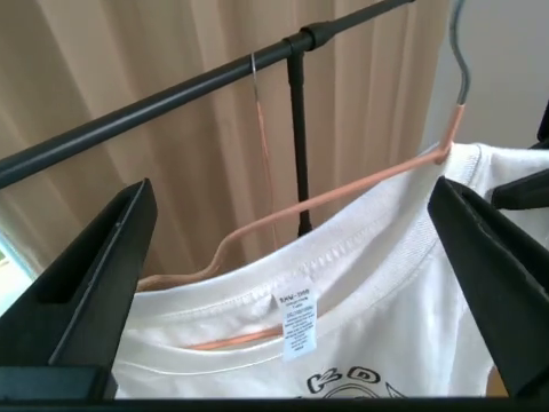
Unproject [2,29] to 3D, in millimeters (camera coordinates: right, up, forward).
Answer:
(-345, 225, 468)

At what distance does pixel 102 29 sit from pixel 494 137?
1.359m

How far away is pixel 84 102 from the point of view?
57.7cm

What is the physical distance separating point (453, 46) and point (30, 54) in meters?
1.296

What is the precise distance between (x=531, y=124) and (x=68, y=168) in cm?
140.4

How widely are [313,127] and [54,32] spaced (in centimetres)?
65.5

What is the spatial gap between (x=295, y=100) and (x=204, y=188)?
0.303 meters

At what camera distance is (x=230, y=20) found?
27.93 inches

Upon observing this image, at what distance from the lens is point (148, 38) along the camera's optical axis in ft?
2.029

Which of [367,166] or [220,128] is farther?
[367,166]

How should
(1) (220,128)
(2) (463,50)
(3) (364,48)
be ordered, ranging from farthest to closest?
(2) (463,50) → (3) (364,48) → (1) (220,128)

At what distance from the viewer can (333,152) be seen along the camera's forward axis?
1128mm

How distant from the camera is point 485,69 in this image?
1.277 metres

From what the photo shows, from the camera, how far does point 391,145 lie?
1387 mm

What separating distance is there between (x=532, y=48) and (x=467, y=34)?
0.653 ft

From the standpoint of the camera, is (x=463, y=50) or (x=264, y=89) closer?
(x=264, y=89)

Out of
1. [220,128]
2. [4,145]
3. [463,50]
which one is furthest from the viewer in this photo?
[463,50]

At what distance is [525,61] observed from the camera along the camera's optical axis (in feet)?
3.907

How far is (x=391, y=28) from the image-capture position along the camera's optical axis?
1095 mm

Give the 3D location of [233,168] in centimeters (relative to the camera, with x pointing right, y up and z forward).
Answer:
(-9.2, 8.6, 86.3)

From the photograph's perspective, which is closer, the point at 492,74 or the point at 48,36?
the point at 48,36

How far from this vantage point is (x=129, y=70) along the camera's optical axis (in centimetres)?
61.4

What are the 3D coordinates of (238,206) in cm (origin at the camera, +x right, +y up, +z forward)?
(-8.7, -0.1, 91.7)
